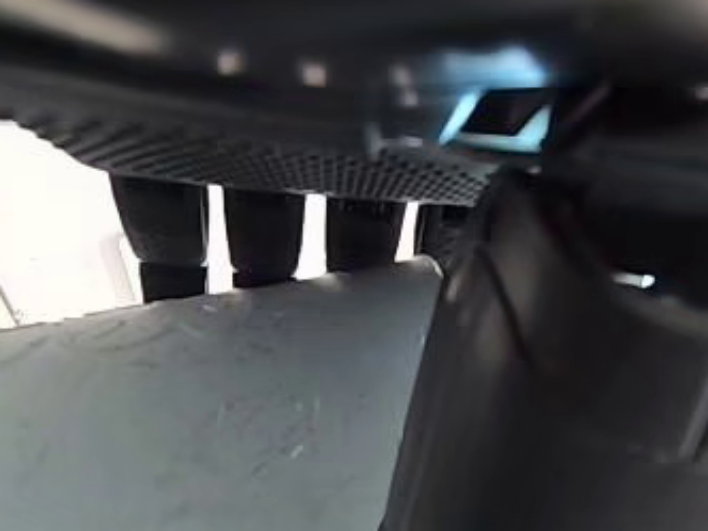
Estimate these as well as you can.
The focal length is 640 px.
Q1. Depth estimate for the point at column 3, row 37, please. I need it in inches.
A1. 2.0in

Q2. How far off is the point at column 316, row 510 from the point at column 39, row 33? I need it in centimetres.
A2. 6.2cm

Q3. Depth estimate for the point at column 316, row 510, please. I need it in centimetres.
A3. 8.4cm

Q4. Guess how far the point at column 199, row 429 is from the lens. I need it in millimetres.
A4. 89mm

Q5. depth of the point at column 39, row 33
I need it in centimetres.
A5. 5.1cm

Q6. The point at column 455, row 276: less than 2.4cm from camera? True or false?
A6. false

